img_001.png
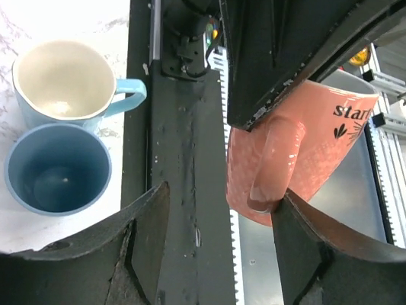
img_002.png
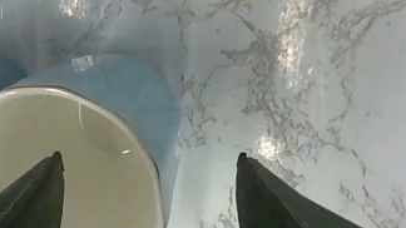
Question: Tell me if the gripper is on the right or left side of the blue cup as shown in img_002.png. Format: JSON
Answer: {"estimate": "right"}

